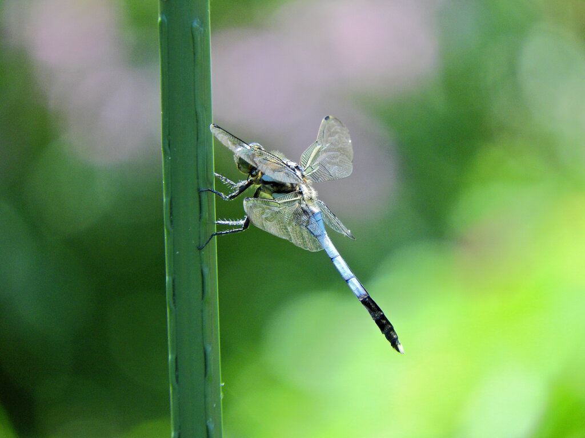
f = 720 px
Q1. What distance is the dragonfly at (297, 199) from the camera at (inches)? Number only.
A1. 5.9

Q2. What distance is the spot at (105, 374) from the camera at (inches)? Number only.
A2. 7.9

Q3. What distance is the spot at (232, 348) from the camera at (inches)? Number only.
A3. 8.2

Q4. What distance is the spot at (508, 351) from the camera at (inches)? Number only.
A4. 7.0

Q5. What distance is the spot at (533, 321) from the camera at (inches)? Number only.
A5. 7.2

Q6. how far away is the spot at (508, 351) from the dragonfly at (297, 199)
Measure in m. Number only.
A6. 0.070

